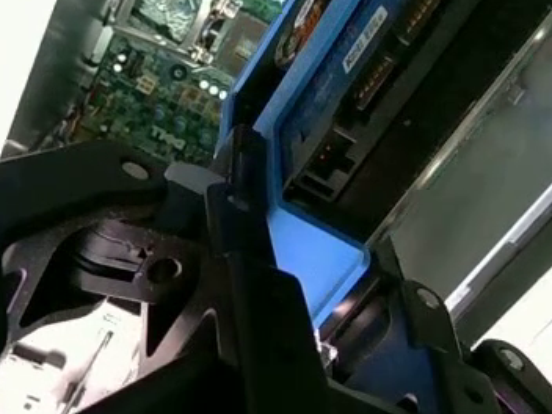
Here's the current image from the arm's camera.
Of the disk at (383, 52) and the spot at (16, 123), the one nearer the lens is the disk at (383, 52).
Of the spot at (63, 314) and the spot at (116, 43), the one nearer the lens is the spot at (63, 314).
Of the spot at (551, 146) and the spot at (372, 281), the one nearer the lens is the spot at (372, 281).
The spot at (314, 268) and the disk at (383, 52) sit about 1.9 in from each other.
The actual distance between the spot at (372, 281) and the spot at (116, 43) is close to 13.0 in.
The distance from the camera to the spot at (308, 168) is 5.4 in.
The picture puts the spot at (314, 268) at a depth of 5.3 in.
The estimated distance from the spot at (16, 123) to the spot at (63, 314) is 8.9 in.
